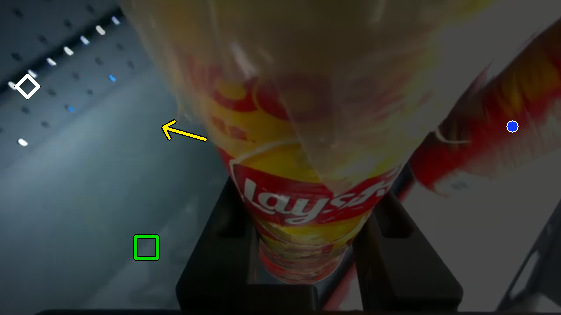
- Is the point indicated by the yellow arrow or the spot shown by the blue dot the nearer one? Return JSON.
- {"value": "spot shown by the blue dot"}
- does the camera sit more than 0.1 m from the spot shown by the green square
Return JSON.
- {"value": true}
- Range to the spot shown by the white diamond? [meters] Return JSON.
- {"value_m": 0.266}
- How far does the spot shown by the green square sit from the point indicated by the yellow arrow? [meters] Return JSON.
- {"value_m": 0.126}
